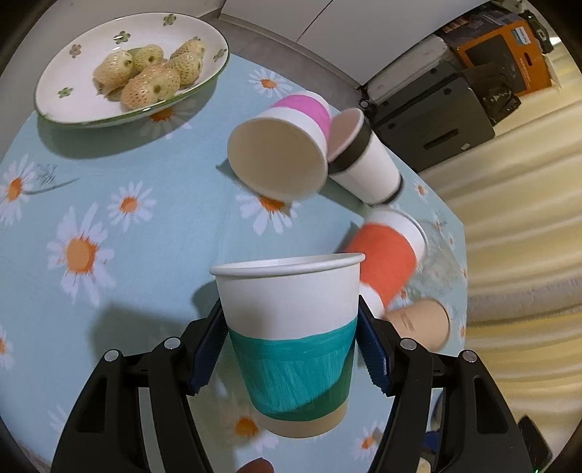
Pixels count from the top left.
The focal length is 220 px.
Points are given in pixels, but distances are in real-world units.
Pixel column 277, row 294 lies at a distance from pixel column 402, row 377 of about 54 mm.
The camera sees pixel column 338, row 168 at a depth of 184 mm.
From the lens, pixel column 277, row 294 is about 76 mm away.
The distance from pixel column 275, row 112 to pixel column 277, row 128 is 12 mm.
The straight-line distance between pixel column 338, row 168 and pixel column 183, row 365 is 179 mm.
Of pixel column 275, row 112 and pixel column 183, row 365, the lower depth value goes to pixel column 183, row 365.
